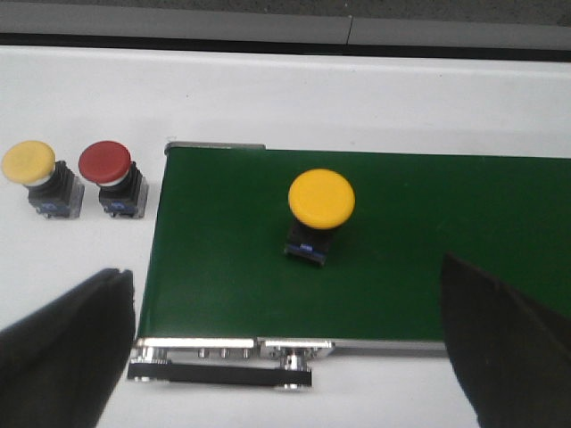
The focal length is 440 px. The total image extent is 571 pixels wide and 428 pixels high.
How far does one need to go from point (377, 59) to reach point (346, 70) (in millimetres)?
41

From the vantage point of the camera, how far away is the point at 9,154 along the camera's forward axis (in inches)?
13.16

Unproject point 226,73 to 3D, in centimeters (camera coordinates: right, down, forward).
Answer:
(-6.5, -13.3, 47.8)

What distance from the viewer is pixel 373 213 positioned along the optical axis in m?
0.332

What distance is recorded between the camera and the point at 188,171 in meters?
0.341

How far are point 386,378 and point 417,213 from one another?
0.132 m

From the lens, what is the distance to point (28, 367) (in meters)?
0.067

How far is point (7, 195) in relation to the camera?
1.316 ft

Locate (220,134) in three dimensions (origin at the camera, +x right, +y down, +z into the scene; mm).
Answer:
(-66, -62, 441)

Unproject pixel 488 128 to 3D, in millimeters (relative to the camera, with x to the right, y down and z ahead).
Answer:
(209, -70, 459)

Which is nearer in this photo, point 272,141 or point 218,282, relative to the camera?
point 218,282

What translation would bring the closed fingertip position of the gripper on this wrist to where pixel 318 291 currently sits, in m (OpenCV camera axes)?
(0.023, 0.033, 0.187)

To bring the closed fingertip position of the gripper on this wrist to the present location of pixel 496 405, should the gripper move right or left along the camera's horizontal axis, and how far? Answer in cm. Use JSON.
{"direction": "right", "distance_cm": 4.1}

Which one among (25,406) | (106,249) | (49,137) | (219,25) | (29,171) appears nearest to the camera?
(25,406)

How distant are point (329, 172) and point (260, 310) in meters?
0.104

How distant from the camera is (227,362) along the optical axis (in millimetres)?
300

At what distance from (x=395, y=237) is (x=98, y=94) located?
0.333 m

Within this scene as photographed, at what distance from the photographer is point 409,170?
1.146 ft

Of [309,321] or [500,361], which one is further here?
[309,321]

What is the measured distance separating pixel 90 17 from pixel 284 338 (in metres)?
0.380

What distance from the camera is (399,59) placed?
0.498 metres

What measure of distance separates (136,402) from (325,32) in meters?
0.394

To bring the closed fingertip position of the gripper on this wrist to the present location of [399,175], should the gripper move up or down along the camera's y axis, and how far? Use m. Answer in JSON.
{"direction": "up", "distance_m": 0.049}

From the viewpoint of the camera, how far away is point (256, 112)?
17.92 inches

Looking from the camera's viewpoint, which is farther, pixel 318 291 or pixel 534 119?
pixel 534 119

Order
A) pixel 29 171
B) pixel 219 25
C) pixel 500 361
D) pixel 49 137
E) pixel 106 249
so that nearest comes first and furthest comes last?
pixel 500 361 < pixel 29 171 < pixel 106 249 < pixel 49 137 < pixel 219 25

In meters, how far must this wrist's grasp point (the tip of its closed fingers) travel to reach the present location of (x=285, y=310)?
0.185
